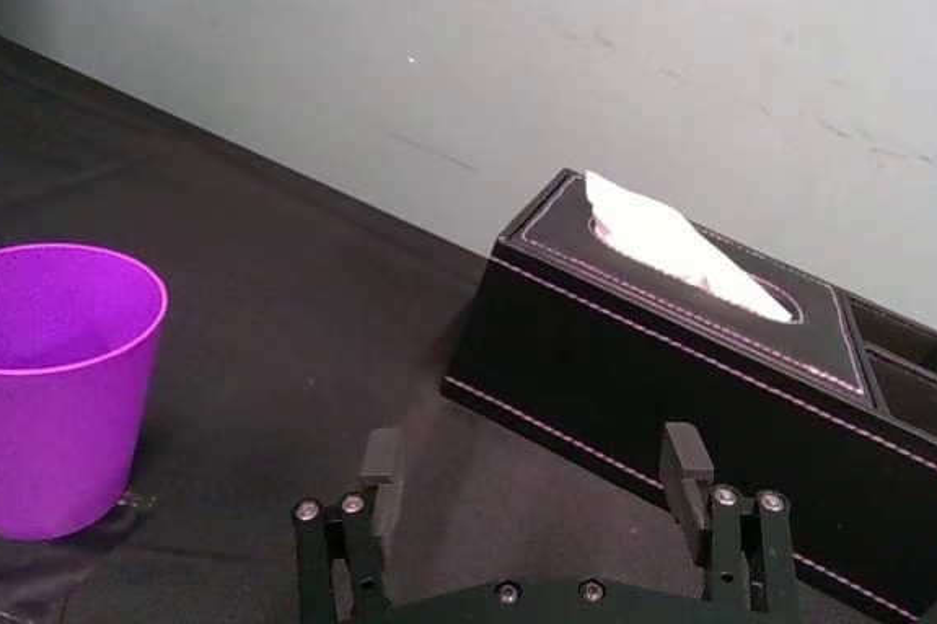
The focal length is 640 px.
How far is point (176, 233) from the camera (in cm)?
37.3
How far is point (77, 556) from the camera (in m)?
0.207
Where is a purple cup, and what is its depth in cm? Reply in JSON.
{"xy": [64, 318], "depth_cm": 22.3}
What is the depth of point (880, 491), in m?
0.263
